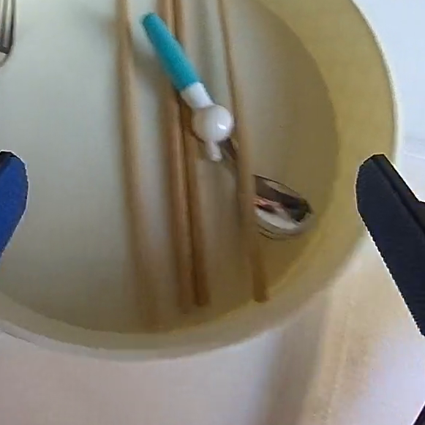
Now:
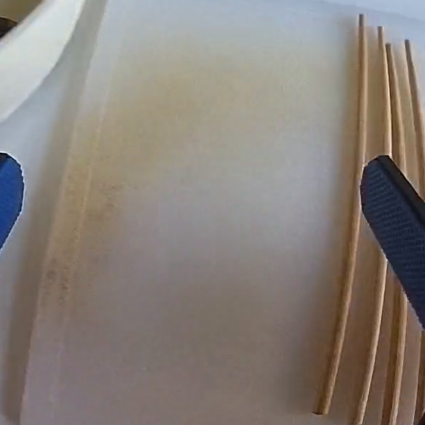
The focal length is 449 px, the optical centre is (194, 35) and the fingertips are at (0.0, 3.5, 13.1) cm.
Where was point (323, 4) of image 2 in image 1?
out of view
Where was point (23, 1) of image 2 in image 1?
[294, 166]
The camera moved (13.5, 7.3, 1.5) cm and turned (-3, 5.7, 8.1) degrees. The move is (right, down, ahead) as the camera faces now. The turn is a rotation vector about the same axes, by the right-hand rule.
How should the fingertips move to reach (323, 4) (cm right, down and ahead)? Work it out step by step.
Same point in image 1: out of view, so can't triangulate
Depth ≈ 29.2 cm
Right of the camera ≈ 8.7 cm
Down from the camera ≈ -2.1 cm
Offset = (right, down, depth) - fingertips = (8.7, -2.1, 29.2) - (0.0, 3.5, 13.1) = (8.7, -5.6, 16.1) cm
Between the fingers? no
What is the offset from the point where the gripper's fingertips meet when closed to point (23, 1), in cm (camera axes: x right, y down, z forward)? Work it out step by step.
Same point in image 1: (294, 166)
Lens distortion: noticeable, but triangulation still works here
Corrected for the turn = (294, 166) rotated by (3, -5.7, -8.1) degrees = (262, 127)
Disparity in x = 262 - 23 = 239 px
Pixels from centre = 262 - 194 = 68 px
Depth = (focal length * move right - pixels from centre * move ahead) / disparity = (449 * 13.5 - 68 * 1.5) / 239 = (6061.5 - 102) / 239 = 5959.5 / 239 = 24.9 cm
Right of the camera ≈ -10.0 cm
Down from the camera ≈ -2.0 cm
Offset = (right, down, depth) - fingertips = (-10.0, -2.0, 24.9) - (0.0, 3.5, 13.1) = (-10.0, -5.5, 11.8) cm
Between the fingers? no
